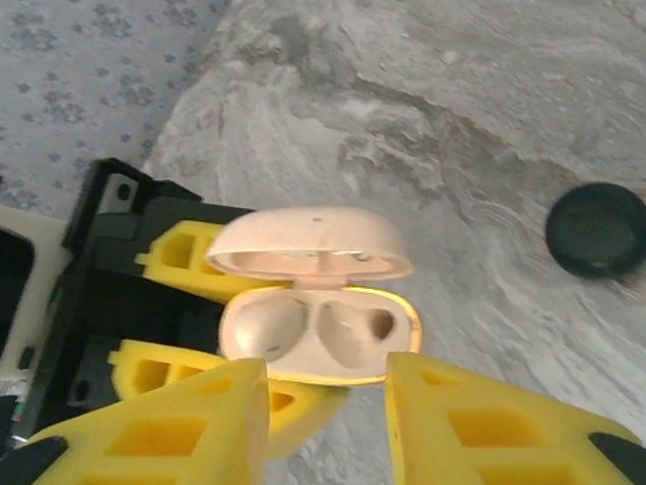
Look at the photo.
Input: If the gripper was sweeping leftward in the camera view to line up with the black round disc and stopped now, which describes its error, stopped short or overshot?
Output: Overshot.
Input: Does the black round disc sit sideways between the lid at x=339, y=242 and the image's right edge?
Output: Yes.
